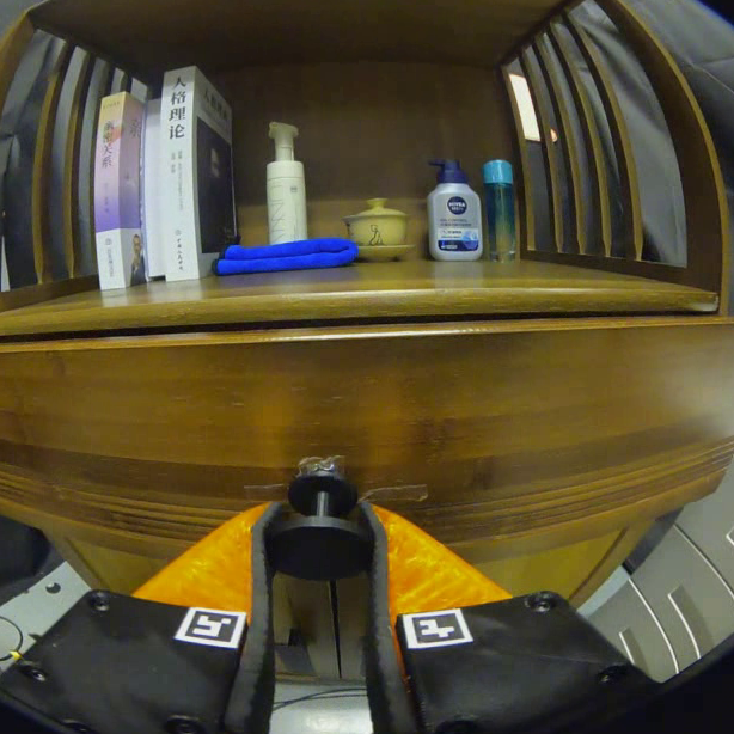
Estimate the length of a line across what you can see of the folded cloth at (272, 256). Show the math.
Physical size: about 13.4 cm
Edge pixels: (217, 261), (359, 250)
Size in pixels = sqrt((359 - 217)^2 + (261 - 250)^2) = 142 px
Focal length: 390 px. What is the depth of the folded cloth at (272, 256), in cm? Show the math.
Depth = focal length * physical size / size in pixels = 390 * 13.4 / 142 = 36.8 cm
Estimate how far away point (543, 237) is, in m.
0.436
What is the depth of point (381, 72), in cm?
42.3
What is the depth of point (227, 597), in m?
0.079
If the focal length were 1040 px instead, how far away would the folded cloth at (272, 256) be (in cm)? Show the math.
Depth = focal length * physical size / size in pixels = 1040 * 13.4 / 142 = 98.1 cm
